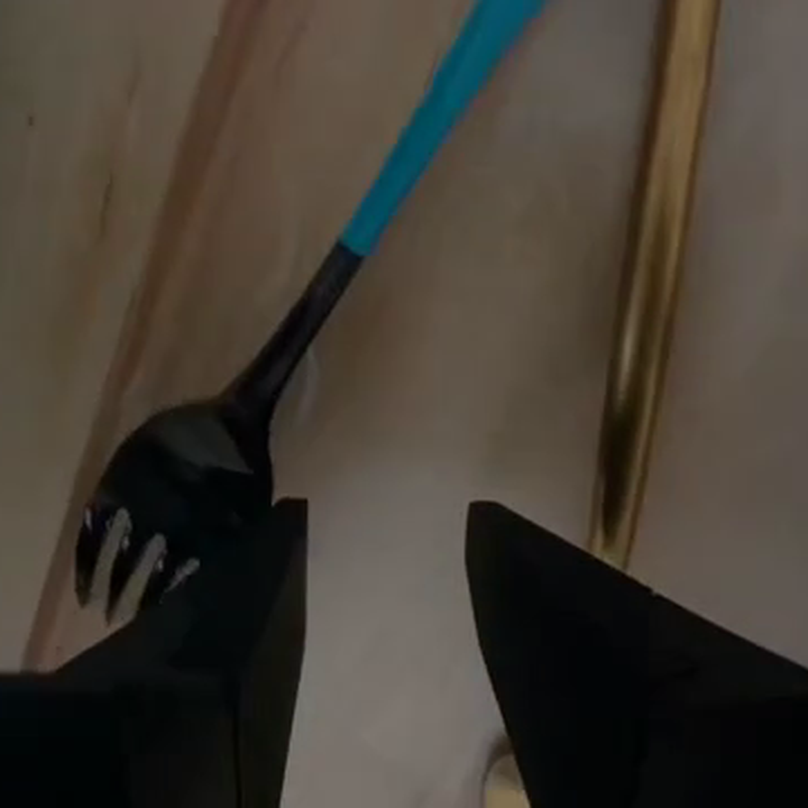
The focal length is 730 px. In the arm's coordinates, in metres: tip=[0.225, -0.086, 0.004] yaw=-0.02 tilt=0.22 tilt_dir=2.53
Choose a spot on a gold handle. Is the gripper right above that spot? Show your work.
Gold handle: at (652, 292)
Going straight down, the gripper lands at: (406, 504)
Error right in the picture ≈ 0.035 m
Error up in the picture ≈ 0.037 m
Picture right, in the arm's axes = (cos(yaw), sin(yaw)) = (cos(-0.02), sin(-0.02)) = (1.000, -0.020)
Picture up, in the arm's axes = (-sin(yaw), cos(yaw)) = (0.020, 1.000)
Move = error right * picture right + error up * picture up = 0.035 * (1.000, -0.020) + 0.037 * (0.020, 1.000) = (0.036, 0.036) m
New position = tip + move = (0.225, -0.086) + (0.036, 0.036) = (0.261, -0.050) m
Distance to move = sqrt(0.036^2 + 0.036^2) = 0.051 m
Lined up (within 0.02 m)? 0.051 >= 0.02, so no
